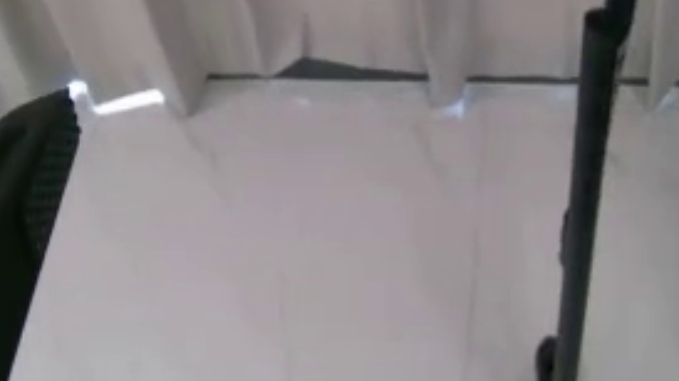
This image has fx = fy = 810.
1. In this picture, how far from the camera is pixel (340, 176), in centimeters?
148.3 cm.
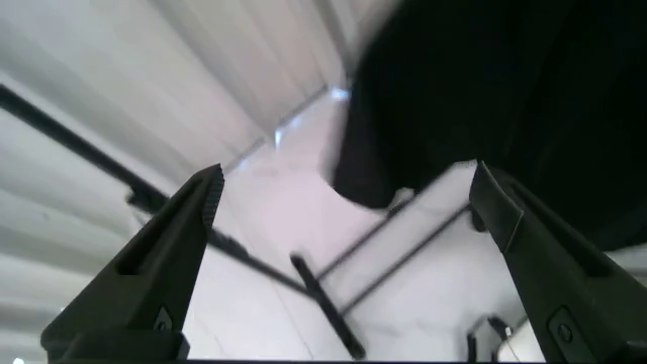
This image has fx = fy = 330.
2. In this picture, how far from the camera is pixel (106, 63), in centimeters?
102.6 cm.
